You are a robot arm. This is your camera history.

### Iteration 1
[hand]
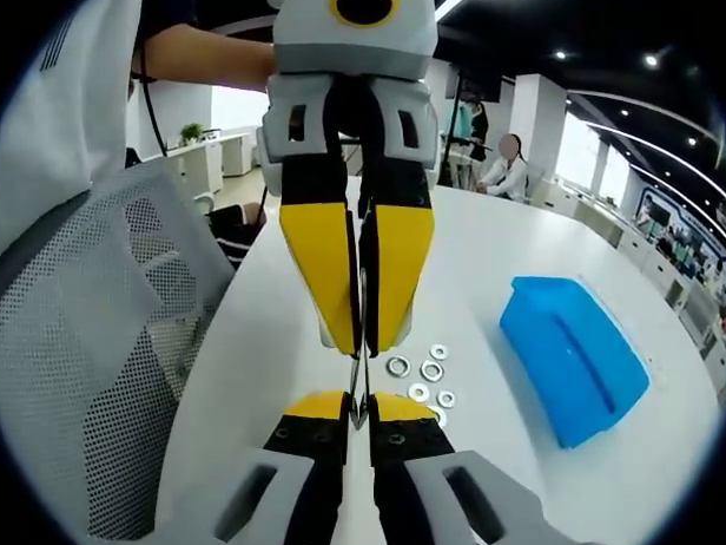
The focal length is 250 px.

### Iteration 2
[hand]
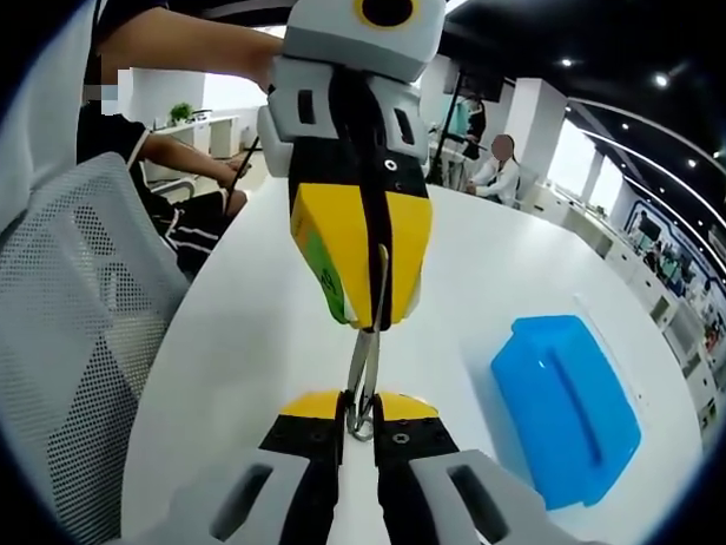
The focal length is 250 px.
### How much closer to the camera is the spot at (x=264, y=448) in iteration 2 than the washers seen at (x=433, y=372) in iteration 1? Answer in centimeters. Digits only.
12.4


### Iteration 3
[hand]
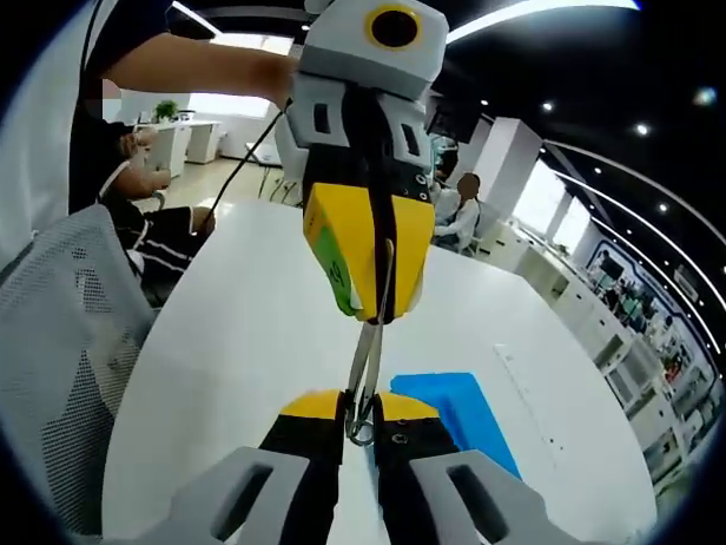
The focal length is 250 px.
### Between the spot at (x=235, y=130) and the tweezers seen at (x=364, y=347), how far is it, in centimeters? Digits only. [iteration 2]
436.9

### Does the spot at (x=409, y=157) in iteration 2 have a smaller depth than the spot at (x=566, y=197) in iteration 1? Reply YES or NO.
YES


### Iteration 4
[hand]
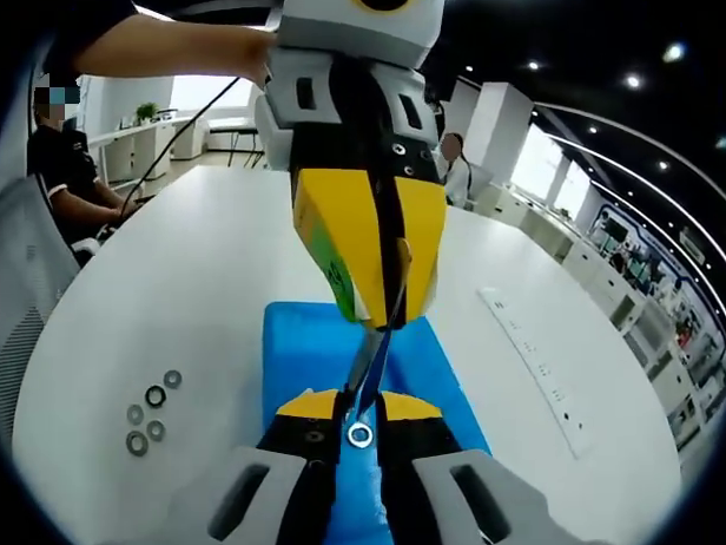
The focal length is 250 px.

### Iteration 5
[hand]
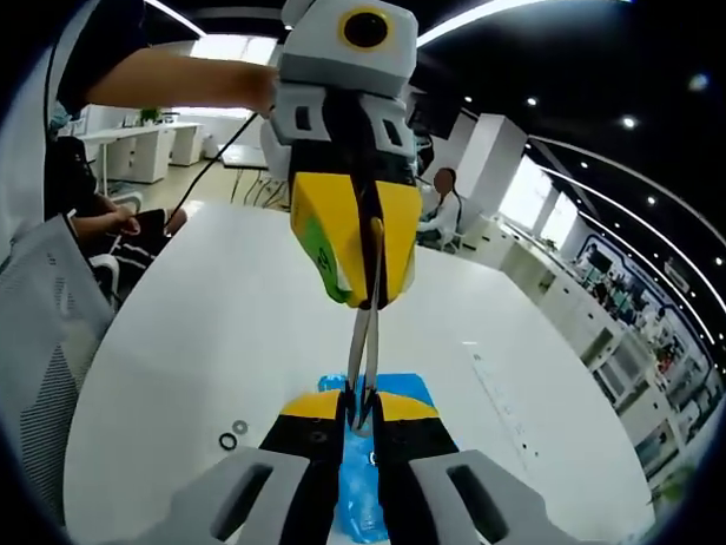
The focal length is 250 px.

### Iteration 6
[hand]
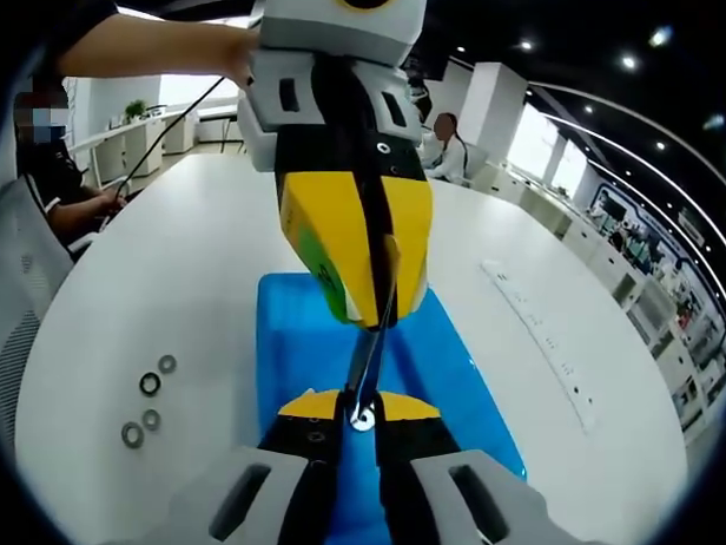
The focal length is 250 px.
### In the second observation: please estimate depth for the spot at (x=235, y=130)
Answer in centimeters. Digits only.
315.8

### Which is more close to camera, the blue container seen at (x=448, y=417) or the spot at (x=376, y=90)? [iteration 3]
spot at (x=376, y=90)

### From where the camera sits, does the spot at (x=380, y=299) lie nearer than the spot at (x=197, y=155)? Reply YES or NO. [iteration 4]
YES

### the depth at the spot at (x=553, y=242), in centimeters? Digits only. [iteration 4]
245.9

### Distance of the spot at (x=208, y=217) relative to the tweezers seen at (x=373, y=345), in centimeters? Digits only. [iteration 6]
30.9

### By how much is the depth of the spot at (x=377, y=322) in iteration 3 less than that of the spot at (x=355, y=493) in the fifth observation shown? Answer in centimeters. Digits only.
7.7

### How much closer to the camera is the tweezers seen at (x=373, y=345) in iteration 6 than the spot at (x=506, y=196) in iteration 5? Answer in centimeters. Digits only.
417.0

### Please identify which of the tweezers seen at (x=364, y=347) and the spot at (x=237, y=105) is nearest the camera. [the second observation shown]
tweezers seen at (x=364, y=347)

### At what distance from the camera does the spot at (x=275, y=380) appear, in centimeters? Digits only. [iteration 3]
24.1

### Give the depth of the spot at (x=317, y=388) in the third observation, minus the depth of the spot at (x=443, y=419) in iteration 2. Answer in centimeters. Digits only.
10.3

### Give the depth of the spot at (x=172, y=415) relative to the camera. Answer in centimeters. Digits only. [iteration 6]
10.4

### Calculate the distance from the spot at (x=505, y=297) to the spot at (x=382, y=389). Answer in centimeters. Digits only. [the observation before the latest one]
69.0

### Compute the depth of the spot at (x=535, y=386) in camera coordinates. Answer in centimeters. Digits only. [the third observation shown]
37.5

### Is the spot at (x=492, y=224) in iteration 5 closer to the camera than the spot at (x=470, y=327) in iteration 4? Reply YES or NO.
NO

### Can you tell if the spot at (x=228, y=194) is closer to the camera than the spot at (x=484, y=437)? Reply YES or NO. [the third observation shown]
NO

